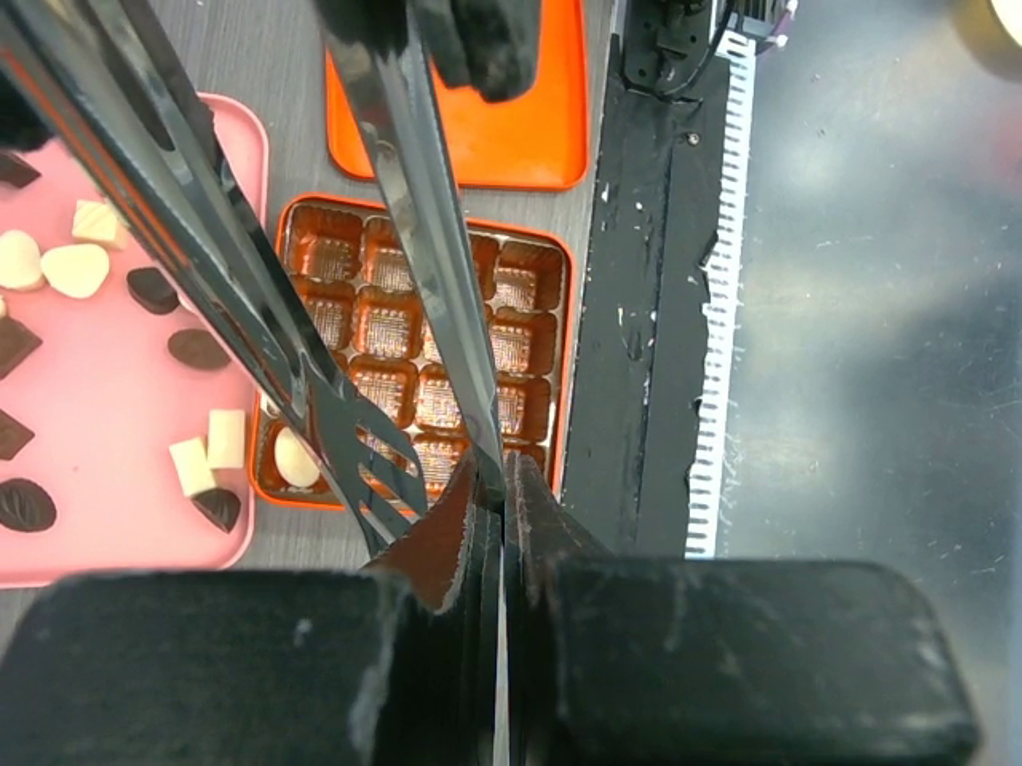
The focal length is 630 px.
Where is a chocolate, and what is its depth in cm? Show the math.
Position in the image: (77, 270)
Edge pixels: (75, 244), (75, 297)
Span in the image = 297 - 244 = 53 px
Physical span ≈ 3.1 cm
Distance = focal length × physical span / span in the image = 630 × 3.1 / 53 = 36.8 cm
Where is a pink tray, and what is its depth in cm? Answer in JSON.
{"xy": [96, 383], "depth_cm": 38.0}
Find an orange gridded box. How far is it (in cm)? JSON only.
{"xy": [514, 342], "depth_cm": 44.2}
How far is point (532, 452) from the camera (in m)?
0.407
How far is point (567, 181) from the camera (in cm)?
46.5
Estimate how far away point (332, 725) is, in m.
0.029
